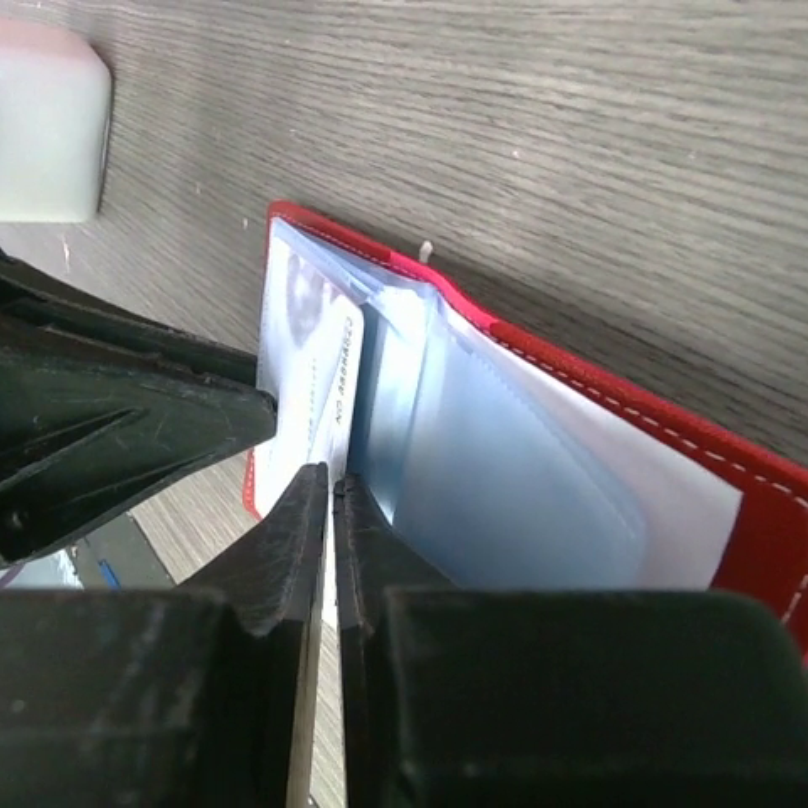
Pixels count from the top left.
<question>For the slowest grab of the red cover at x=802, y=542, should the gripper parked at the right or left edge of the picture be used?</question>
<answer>Left.</answer>
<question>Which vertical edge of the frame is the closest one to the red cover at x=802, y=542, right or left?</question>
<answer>Right.</answer>
